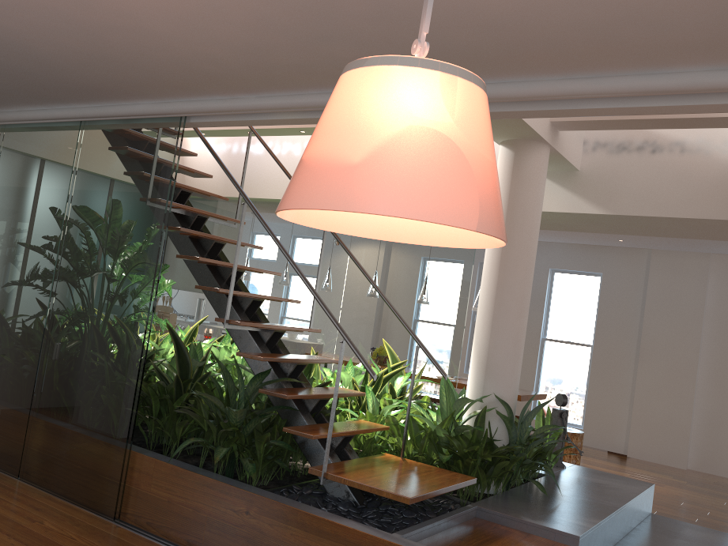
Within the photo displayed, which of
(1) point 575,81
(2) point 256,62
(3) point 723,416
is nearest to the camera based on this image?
(1) point 575,81

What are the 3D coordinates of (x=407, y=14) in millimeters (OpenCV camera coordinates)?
(146, -869, 2348)

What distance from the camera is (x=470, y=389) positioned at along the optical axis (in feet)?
14.7

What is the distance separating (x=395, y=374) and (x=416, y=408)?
0.68 m

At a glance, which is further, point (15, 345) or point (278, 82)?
point (15, 345)

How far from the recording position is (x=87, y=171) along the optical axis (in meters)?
4.37

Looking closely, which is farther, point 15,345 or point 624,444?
point 624,444

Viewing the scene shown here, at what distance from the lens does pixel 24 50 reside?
11.0ft

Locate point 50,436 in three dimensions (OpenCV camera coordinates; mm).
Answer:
(-1893, 987, 4234)

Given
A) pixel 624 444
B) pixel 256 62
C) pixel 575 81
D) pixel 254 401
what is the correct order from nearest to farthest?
pixel 575 81
pixel 256 62
pixel 254 401
pixel 624 444

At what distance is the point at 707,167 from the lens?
15.2ft

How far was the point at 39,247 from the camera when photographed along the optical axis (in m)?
4.54

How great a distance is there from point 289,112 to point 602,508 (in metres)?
2.99

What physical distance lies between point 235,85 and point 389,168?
272 centimetres

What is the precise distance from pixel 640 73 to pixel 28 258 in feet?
12.6

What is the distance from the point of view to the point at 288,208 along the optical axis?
987 mm

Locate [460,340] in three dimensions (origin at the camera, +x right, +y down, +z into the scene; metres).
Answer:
(0.77, 0.54, 5.57)

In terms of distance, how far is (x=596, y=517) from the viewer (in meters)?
4.04

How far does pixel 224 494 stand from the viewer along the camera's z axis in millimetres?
3549

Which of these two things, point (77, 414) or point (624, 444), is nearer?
point (77, 414)

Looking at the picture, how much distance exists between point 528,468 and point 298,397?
1760 millimetres

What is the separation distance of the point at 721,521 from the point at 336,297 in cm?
386

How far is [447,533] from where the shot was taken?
3497 millimetres
